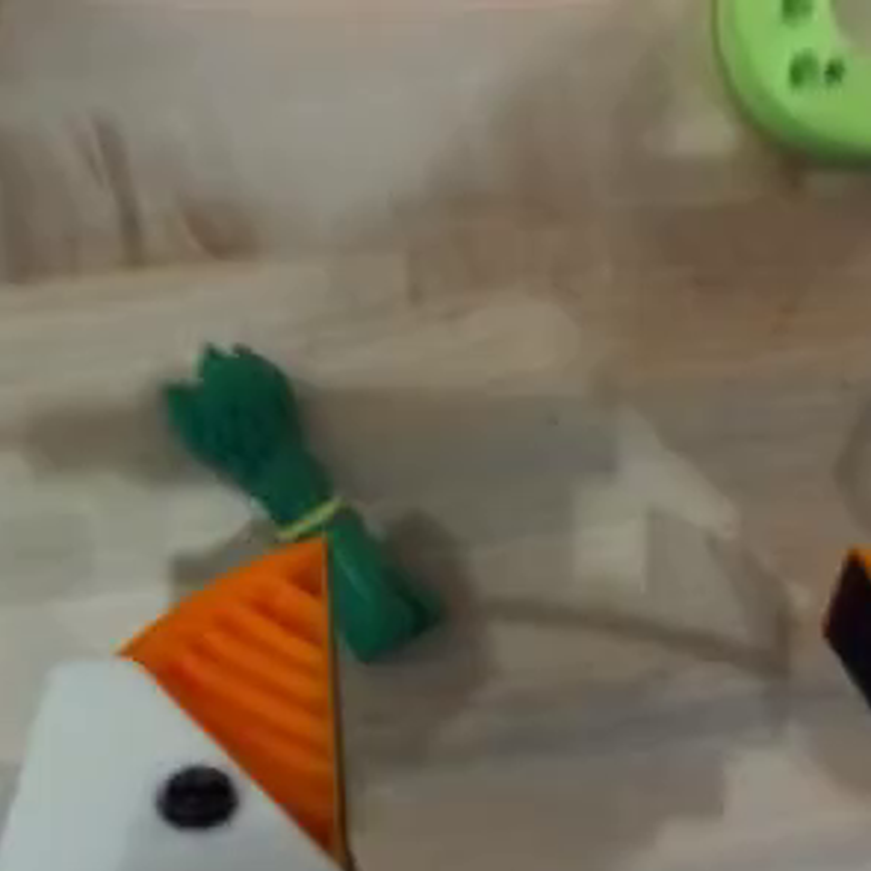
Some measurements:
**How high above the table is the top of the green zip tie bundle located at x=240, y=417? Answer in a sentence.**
It reaches 1.1 inches.

